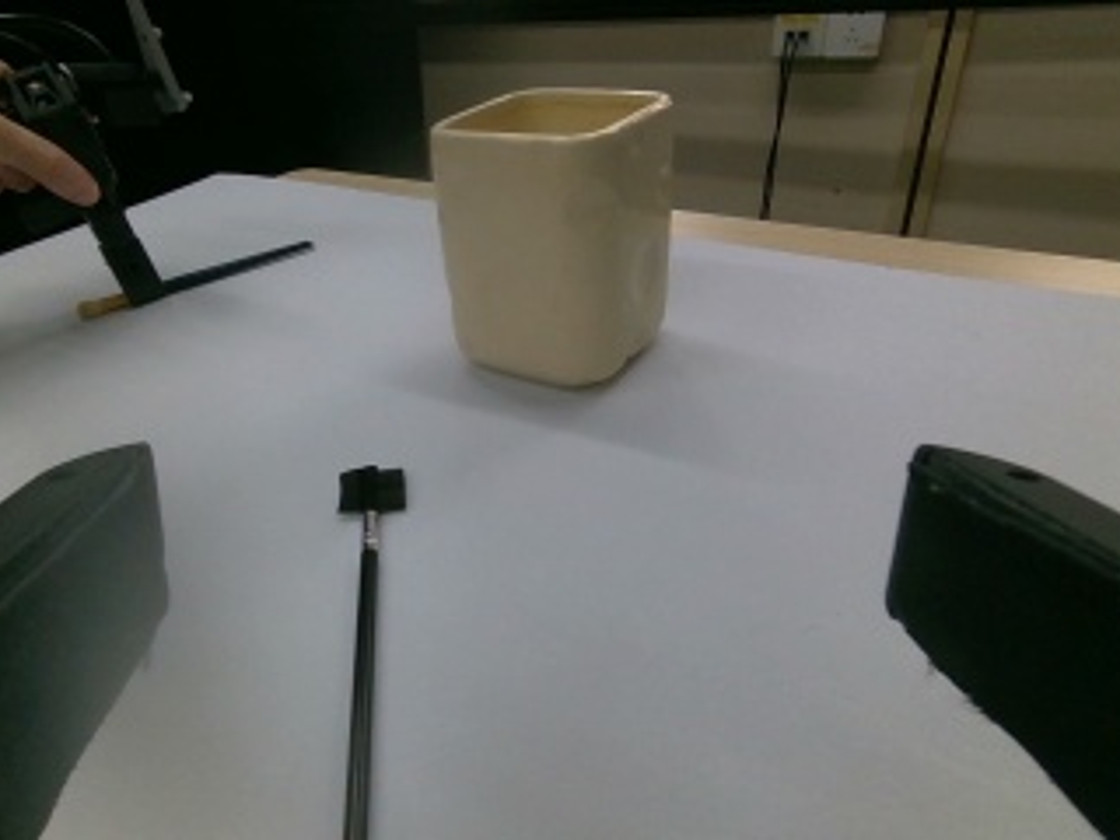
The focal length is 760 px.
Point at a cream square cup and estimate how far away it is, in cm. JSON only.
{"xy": [554, 155], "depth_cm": 27.7}
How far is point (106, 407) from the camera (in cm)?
37.1
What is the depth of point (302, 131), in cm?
122.8
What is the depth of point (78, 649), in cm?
7.1
